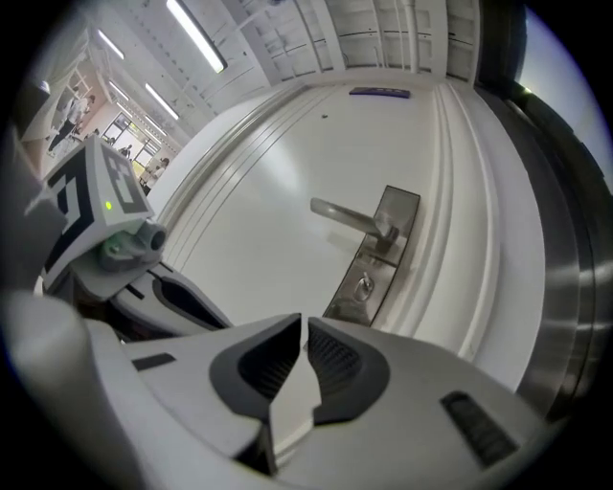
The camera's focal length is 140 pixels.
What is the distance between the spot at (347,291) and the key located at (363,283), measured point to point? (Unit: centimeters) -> 2.7 centimeters
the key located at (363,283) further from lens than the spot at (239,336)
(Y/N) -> Y
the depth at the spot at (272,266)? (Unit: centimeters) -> 27.8 centimeters
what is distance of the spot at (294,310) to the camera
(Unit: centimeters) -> 23.1 centimeters
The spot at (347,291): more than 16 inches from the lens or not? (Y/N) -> N
